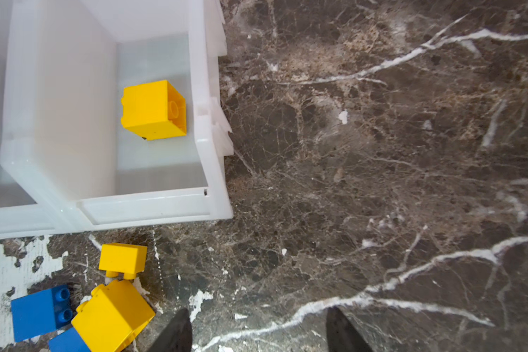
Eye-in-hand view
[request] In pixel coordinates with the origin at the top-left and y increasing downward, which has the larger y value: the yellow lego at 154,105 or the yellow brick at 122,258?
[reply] the yellow brick
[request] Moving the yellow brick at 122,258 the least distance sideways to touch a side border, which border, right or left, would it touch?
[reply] left
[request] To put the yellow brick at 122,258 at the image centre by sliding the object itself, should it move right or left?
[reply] right
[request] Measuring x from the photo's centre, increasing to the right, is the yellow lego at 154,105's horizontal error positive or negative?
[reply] negative
